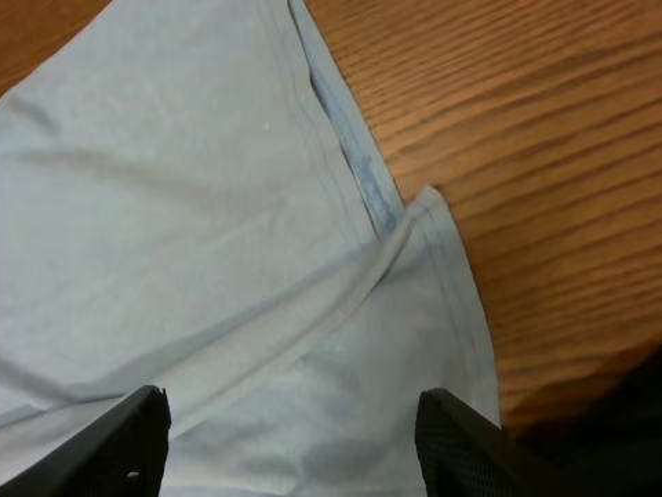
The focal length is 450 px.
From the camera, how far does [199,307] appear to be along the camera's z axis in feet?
0.814

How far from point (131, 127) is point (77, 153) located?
0.132ft

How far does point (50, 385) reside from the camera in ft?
0.897

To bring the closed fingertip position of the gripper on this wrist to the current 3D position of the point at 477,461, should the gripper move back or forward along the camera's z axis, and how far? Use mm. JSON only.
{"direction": "back", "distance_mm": 26}

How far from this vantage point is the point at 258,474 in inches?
9.83

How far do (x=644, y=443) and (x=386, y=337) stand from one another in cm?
11.2

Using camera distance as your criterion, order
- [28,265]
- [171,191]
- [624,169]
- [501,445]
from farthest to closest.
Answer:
[28,265], [171,191], [624,169], [501,445]

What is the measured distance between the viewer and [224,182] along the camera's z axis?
23.9cm

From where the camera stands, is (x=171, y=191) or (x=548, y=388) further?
(x=171, y=191)

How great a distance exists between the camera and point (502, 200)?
214 millimetres

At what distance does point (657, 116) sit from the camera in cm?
20.0

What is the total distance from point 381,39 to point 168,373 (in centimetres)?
21.5

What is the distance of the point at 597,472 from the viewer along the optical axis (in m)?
0.198

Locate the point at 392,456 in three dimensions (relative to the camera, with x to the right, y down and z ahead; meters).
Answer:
(0.031, 0.107, 0.234)

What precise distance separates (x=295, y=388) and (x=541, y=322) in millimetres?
126

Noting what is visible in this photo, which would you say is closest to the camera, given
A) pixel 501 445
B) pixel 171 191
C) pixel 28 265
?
pixel 501 445

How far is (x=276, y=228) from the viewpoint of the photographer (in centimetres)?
23.6

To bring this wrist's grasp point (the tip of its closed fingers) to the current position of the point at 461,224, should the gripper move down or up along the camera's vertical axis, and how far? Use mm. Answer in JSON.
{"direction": "up", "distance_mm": 46}

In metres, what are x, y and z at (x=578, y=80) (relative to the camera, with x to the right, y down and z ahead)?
(0.108, -0.073, 0.204)

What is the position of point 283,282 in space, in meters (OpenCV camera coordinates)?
(-0.026, 0.018, 0.237)

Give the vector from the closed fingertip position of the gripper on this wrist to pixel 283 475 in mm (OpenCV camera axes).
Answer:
(-18, 92, 152)

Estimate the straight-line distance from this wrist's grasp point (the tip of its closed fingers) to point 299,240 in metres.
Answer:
0.145

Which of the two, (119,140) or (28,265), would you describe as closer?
(119,140)

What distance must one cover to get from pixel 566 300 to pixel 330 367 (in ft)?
0.382

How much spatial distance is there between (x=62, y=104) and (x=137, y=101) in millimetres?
52

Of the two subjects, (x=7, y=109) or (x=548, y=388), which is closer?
(x=548, y=388)

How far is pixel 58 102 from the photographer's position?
25.4 cm
